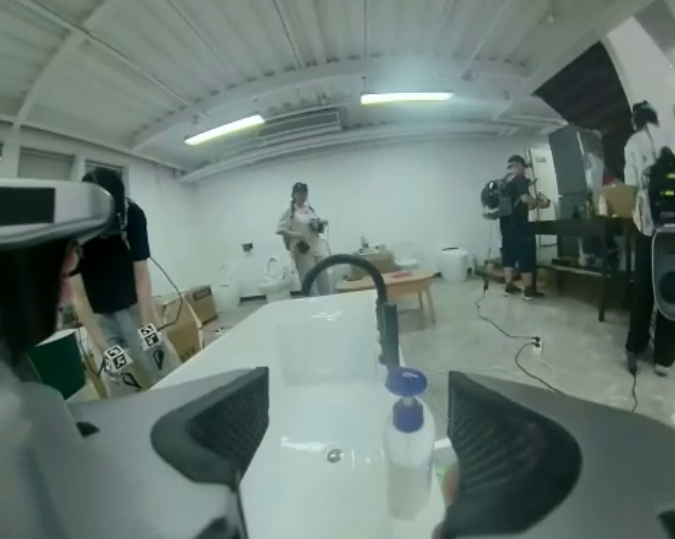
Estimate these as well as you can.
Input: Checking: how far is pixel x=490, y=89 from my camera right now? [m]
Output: Its depth is about 2.03 m.
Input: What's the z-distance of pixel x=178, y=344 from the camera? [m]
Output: About 1.54 m from the camera.
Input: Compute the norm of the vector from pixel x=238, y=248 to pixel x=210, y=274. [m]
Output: About 0.85 m apart.
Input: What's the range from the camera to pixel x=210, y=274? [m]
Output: Estimated at 4.09 m.
